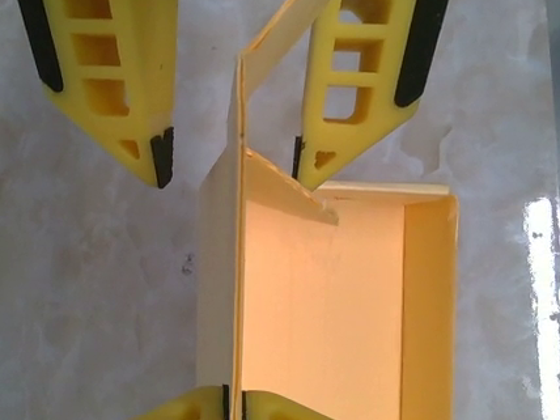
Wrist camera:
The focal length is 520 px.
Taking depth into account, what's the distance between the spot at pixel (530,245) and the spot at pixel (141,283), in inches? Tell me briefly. ~8.9 inches
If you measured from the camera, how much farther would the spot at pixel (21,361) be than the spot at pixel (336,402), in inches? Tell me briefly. by 2.1 inches
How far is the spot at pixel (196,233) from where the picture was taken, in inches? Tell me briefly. Its depth is about 12.5 inches.
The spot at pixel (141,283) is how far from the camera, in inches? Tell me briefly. It's roughly 12.4 inches from the lens.
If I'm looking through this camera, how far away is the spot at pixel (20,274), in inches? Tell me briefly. Estimated at 12.7 inches.
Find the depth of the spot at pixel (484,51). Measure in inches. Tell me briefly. It's about 13.0 inches away.
